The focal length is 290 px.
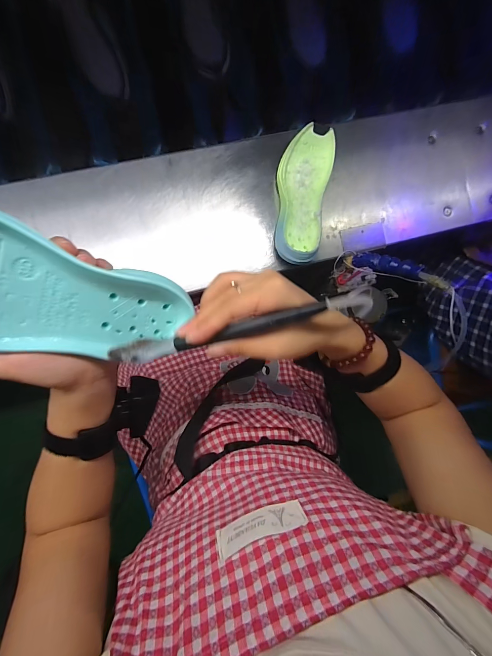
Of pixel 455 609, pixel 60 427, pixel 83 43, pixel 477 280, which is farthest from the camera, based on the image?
pixel 477 280

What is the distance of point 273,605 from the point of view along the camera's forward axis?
168 millimetres

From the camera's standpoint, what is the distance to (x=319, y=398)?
47.1cm

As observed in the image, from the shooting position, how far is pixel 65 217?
1.546ft

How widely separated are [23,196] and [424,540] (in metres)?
0.65

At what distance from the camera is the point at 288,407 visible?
407mm

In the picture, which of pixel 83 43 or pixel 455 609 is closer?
pixel 455 609

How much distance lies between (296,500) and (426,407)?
0.17 meters

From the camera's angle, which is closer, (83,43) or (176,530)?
(176,530)

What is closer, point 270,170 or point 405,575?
point 405,575

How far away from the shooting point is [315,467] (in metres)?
0.34

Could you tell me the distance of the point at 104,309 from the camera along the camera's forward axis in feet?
0.74

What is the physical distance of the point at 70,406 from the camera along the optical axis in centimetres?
23.6

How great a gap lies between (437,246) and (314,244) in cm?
59.8

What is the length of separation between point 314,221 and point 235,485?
16.70 inches

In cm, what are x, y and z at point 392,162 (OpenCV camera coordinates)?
(28.2, -32.0, 55.5)

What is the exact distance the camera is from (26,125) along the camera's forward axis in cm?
49.9

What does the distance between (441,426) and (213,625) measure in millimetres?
241

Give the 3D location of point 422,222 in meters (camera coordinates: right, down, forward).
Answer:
(0.347, -0.207, 0.567)

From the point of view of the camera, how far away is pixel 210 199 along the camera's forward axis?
0.50m

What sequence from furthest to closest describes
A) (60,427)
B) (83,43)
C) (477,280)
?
1. (477,280)
2. (83,43)
3. (60,427)

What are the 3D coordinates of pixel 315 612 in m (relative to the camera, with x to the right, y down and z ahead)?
(0.039, 0.159, 0.161)

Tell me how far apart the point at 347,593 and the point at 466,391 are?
2.749ft
